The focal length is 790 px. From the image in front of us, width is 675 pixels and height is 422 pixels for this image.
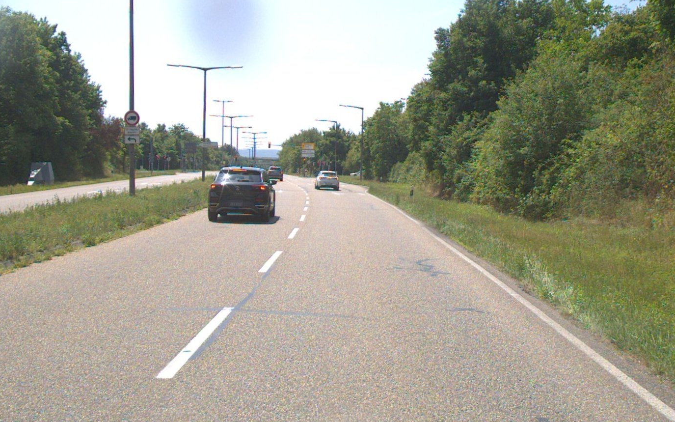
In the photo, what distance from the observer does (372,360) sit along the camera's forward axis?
6636 millimetres

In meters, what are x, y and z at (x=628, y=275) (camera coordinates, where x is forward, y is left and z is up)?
(12.24, -4.53, -0.96)

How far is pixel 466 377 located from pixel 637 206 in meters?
17.1

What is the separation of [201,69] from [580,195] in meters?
43.0

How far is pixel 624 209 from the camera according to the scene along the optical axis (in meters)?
22.3

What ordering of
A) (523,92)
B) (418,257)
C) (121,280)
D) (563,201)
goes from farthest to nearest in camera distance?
(523,92) → (563,201) → (418,257) → (121,280)

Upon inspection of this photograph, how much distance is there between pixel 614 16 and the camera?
3801cm

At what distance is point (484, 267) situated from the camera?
532 inches

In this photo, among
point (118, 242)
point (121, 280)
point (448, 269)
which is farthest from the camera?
point (118, 242)

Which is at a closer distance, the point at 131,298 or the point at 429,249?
the point at 131,298

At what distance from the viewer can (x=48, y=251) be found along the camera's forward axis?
527 inches

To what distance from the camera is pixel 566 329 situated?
8088mm

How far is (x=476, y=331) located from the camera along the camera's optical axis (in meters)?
7.92

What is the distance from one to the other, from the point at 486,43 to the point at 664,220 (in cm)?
2977

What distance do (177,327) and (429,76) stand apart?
182ft

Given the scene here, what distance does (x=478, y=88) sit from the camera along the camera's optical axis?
155 feet

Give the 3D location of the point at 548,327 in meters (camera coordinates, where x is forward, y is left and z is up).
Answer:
(8.20, -2.19, -1.15)

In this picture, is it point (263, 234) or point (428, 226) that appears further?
point (428, 226)

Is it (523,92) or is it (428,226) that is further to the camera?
(523,92)

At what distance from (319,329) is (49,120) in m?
59.8

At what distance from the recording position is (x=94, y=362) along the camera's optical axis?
6502 mm

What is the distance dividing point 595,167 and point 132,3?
18972 millimetres

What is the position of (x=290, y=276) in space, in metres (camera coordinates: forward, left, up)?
(11.82, 0.69, -0.92)
